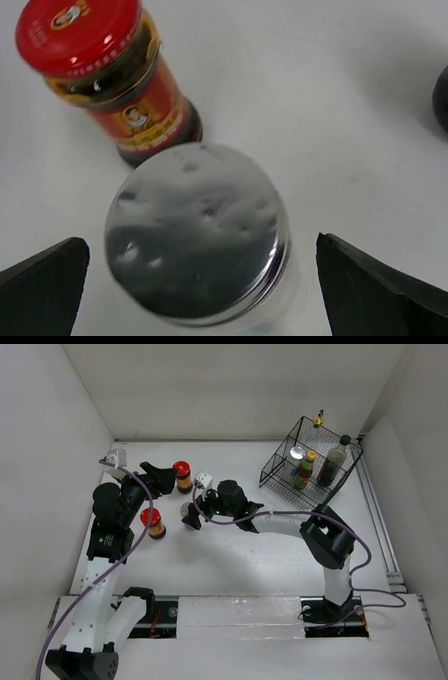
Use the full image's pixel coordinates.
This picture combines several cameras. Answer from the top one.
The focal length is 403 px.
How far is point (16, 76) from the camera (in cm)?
38.1
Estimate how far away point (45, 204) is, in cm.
31.9
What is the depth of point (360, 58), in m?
0.300
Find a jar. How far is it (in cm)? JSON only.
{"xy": [198, 232], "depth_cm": 12.1}
